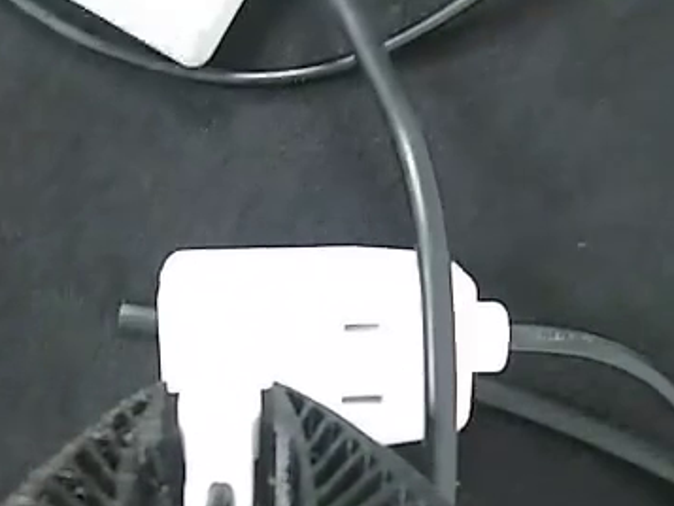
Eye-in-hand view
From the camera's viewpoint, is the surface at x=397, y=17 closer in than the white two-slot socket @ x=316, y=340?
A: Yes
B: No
B

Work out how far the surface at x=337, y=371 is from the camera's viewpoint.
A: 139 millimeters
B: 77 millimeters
A

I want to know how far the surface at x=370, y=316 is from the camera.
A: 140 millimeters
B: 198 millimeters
A

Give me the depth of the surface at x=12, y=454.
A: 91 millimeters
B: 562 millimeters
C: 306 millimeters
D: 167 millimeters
D

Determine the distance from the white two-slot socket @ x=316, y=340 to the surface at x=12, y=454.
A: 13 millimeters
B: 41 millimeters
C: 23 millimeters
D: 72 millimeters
D

